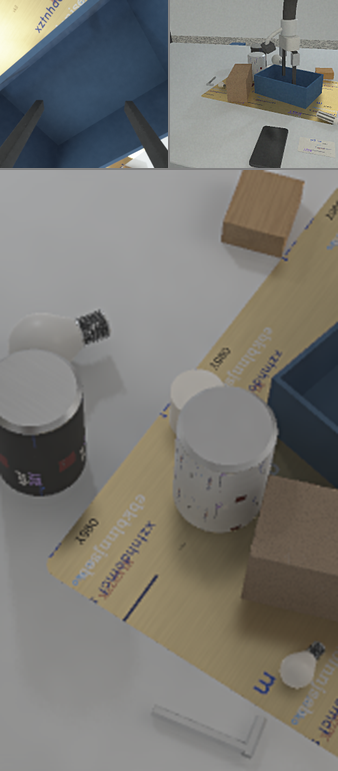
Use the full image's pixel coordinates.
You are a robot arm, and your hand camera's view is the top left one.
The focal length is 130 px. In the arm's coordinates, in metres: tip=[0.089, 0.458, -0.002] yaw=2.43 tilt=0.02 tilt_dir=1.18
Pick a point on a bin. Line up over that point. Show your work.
Bin: pixel (96, 85)
Going straight down, the gripper lands at: (84, 87)
Offset right in the image ≈ 0.016 m
Offset up in the image ≈ 0.002 m
Image right, in the arm's axes = (cos(yaw), sin(yaw)) = (cos(2.43), sin(2.43)) = (-0.757, 0.653)
Image up, in the arm's axes = (-sin(yaw), cos(yaw)) = (-0.653, -0.757)
Move = offset right × image right + offset up × image up = 0.016 × (-0.757, 0.653) + 0.002 × (-0.653, -0.757) = (-0.013, 0.009) m
Target = tip + move = (0.089, 0.458) + (-0.013, 0.009) = (0.076, 0.467) m
Distance to move = √((-0.013)² + 0.009²) = 0.016 m
Lined up to begin with (within 0.02 m)? 0.016 < 0.02, so yes
